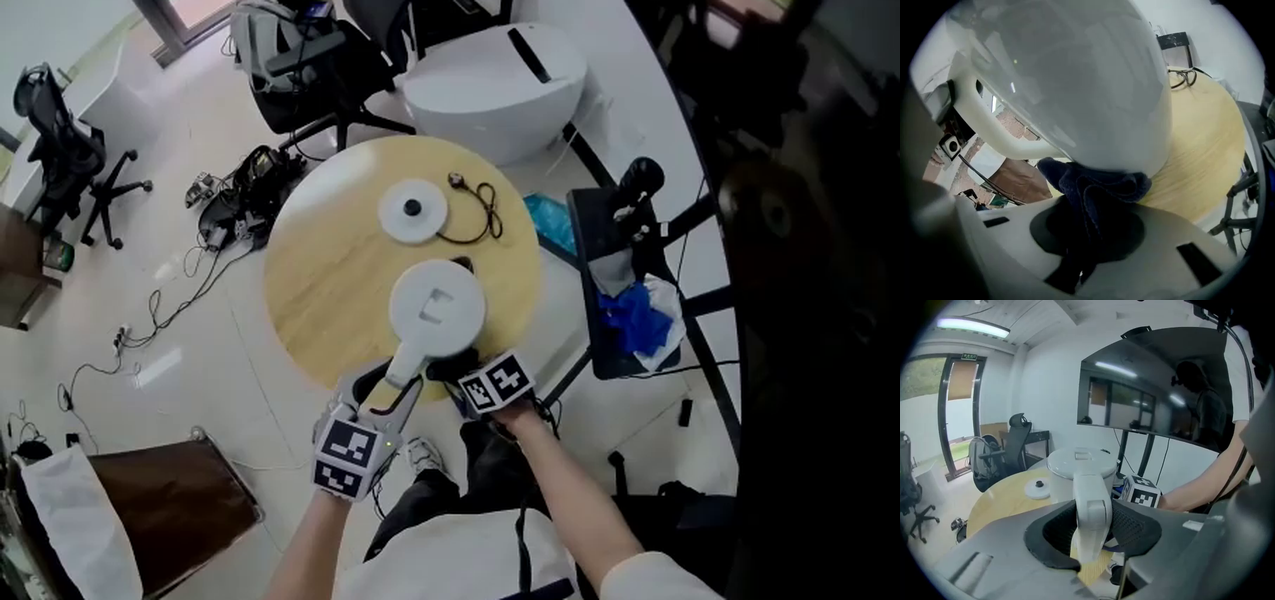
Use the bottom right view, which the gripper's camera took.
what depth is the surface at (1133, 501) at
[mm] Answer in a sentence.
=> In this image, the depth of the surface at (1133, 501) is roughly 144 mm.
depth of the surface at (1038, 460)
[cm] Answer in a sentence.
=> The distance from the camera to the surface at (1038, 460) is 141.1 cm.
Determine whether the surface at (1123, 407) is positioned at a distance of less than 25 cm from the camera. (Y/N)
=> N.
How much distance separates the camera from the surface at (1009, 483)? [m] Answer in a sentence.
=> The camera is separated from the surface at (1009, 483) by 0.370 m.
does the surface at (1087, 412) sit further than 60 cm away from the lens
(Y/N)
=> Y.
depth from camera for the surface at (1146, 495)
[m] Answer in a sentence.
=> The estimated depth of the surface at (1146, 495) from the camera is 0.142 m.
